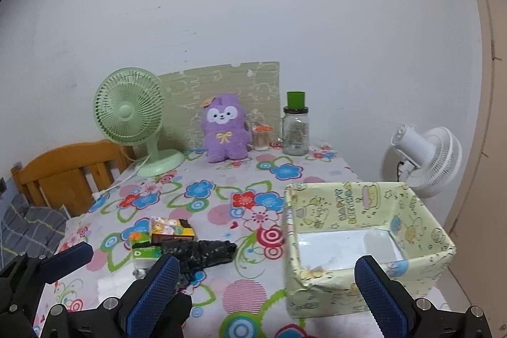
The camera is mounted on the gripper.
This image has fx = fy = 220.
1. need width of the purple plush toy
Best guess: 12.6 centimeters.
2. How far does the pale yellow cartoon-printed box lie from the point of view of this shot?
The depth is 31.8 centimeters.
